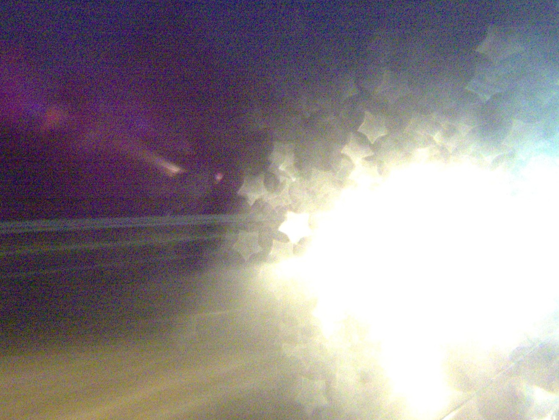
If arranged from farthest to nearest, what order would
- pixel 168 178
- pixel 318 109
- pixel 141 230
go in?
pixel 318 109, pixel 168 178, pixel 141 230

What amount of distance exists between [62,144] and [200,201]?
21.3ft

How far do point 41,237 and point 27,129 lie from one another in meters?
8.47

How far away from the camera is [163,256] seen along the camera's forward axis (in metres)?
9.52

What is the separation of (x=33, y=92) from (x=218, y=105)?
7.95 metres

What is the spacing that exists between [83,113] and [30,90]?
223 cm

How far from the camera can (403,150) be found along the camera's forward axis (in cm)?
3390

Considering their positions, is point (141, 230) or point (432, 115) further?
point (432, 115)

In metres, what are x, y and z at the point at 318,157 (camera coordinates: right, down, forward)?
(2.67, -3.51, 28.82)

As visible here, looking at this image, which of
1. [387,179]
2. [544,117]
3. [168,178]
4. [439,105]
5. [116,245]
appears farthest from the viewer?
[544,117]

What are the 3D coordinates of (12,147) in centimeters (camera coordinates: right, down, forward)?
(-973, -217, 1426)

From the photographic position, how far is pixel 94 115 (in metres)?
18.3

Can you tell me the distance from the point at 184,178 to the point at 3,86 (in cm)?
849

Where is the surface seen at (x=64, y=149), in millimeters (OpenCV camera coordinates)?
(-8396, -2260, 15424)

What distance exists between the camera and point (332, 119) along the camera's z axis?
2734 centimetres

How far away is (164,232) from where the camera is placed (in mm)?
13548

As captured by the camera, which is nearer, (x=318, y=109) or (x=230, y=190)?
(x=230, y=190)

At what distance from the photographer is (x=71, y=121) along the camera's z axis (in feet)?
58.8

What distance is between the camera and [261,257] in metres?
9.65

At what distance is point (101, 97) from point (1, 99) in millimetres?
4481

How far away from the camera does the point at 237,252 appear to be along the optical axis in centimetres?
1028

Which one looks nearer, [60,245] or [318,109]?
[60,245]

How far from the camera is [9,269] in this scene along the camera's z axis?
24.9 feet
